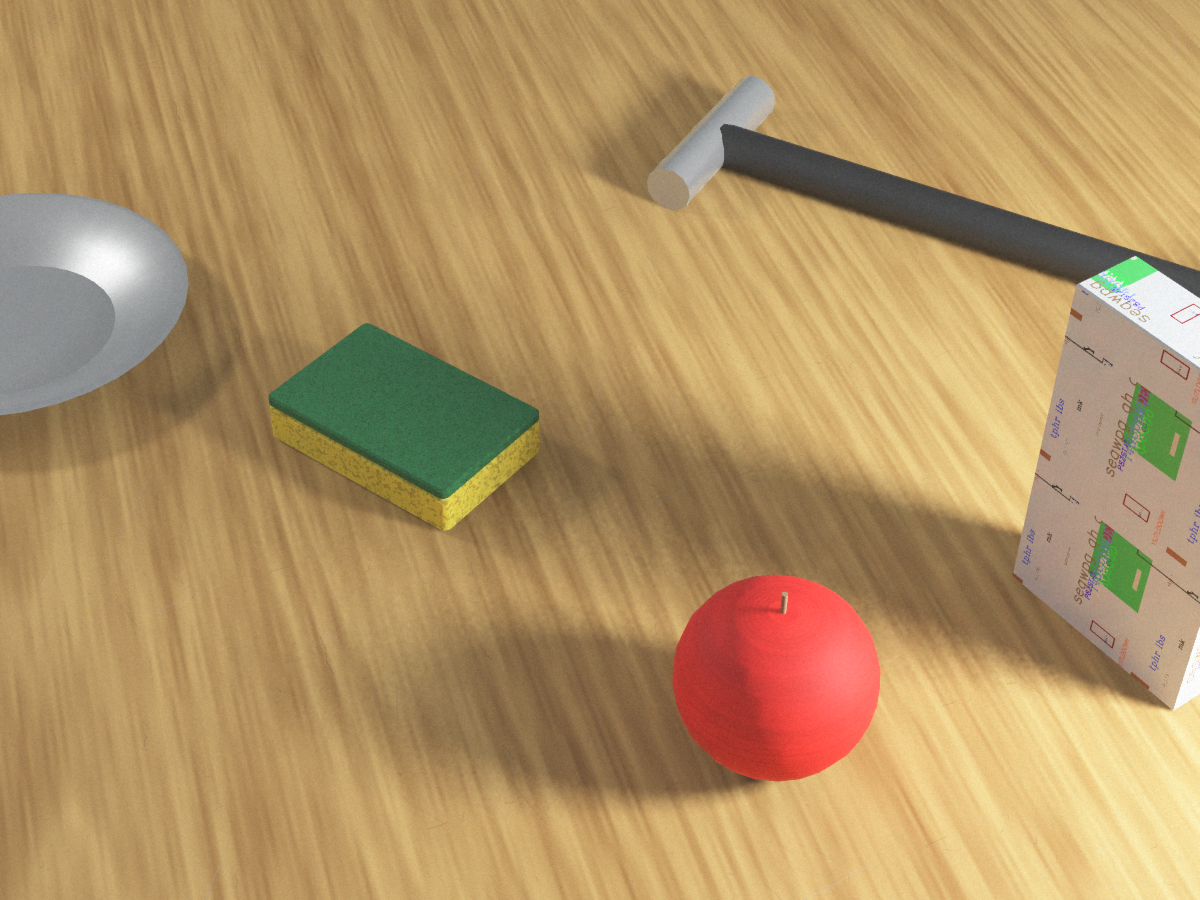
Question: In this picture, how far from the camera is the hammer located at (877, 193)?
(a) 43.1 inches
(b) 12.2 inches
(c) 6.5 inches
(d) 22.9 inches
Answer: a

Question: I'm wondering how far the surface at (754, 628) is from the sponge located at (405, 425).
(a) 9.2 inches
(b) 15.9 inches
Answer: a

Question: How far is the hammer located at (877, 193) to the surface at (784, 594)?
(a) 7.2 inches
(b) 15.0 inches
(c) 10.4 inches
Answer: b

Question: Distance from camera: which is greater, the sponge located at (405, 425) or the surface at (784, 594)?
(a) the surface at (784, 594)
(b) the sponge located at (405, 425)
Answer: b

